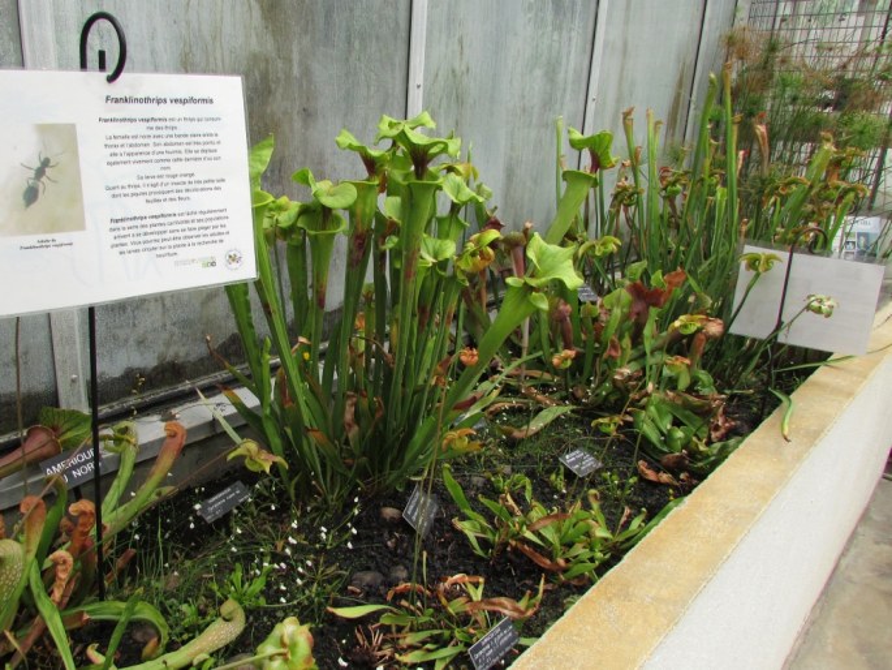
<question>Compute the depth of the white sign panel seen at (801, 286) in camera coordinates. Tell me briefly.</question>
<answer>191 centimeters or so.</answer>
<question>Find the real distance, not the image one, between the white sign panel seen at (801, 286) and the small black label stake seen at (76, 466). Tell me briefly.</question>
<answer>approx 135 centimeters</answer>
<question>From this vantage point, how far off is the small black label stake seen at (76, 466)? Answer in a sentence.</question>
<answer>It's about 133 centimeters away.</answer>
